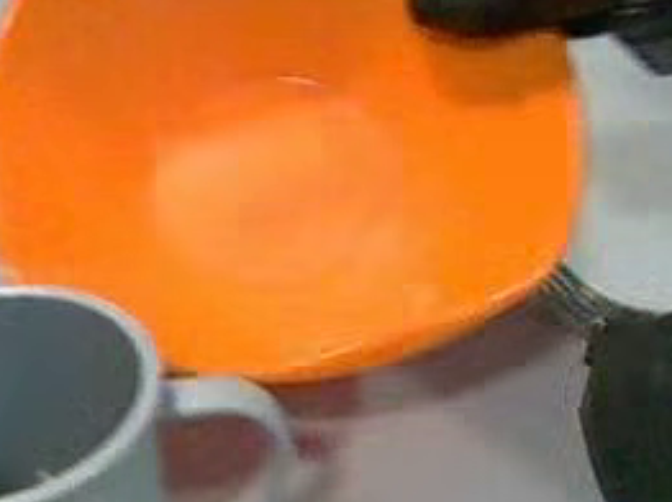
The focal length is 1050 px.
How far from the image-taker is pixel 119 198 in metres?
0.367

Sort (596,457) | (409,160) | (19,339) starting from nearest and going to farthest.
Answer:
(596,457) → (19,339) → (409,160)

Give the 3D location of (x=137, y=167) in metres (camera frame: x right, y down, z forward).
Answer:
(-0.073, -0.030, 0.379)

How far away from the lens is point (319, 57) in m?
0.396

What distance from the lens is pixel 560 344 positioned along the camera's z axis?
383 millimetres

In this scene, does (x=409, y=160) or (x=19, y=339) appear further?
(x=409, y=160)

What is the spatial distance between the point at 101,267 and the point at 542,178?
141 millimetres

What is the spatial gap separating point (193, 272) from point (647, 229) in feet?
0.624

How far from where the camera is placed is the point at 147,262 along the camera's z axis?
0.356m

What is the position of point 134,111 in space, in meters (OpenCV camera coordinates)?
(-0.075, -0.052, 0.383)

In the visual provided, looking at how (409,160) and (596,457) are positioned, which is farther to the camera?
(409,160)

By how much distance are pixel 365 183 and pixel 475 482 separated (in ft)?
0.369

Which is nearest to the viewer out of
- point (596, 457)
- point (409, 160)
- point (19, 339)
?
point (596, 457)

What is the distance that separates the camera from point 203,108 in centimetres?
39.6

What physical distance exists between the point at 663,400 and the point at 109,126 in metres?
0.308

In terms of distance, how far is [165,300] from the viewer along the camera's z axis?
1.116 ft

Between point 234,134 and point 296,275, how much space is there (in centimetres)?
6.8

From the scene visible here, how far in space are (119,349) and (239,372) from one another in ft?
0.120

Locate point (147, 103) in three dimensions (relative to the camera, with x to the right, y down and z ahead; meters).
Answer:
(-0.071, -0.055, 0.387)

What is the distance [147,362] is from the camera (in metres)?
0.244

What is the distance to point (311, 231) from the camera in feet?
1.215

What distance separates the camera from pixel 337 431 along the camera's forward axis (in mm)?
344

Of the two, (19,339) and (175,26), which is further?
(175,26)
